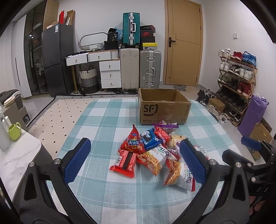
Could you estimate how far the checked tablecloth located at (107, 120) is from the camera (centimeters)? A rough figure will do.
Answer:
Maybe 56 cm.
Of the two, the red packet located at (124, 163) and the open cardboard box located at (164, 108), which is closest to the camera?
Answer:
The red packet is the nearer one.
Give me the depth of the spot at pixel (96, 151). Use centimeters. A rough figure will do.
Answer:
That's 37 cm.
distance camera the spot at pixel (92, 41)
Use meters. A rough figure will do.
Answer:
I'd estimate 1.98 m.
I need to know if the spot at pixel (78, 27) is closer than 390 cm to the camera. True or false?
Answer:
True
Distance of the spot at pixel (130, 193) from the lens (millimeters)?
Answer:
Estimated at 233 mm.
